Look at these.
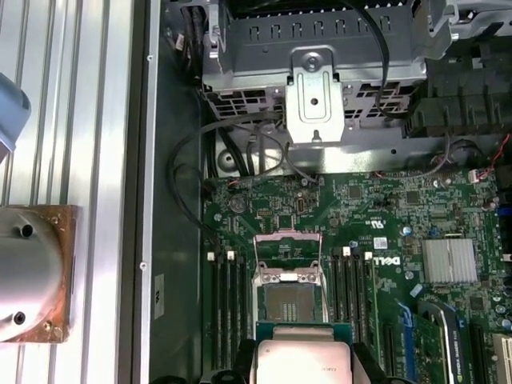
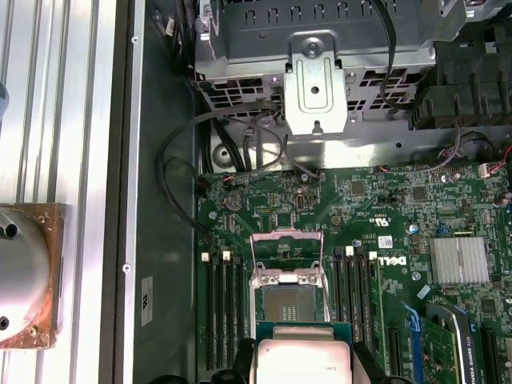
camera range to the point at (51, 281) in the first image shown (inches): 14
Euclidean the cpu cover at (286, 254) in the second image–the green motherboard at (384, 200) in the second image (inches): 4
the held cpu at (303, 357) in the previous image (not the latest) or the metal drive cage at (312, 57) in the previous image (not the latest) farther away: metal drive cage
